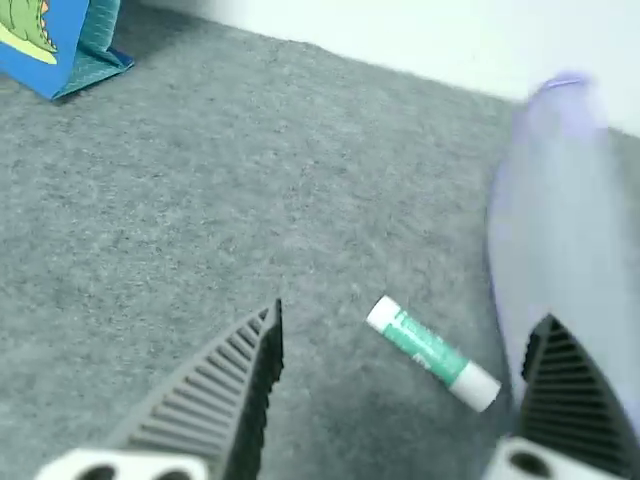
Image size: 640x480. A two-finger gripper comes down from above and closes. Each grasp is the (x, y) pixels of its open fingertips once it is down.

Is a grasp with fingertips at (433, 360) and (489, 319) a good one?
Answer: No

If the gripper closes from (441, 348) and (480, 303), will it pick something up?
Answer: No

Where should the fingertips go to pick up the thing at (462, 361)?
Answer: [[409, 380], [442, 334]]

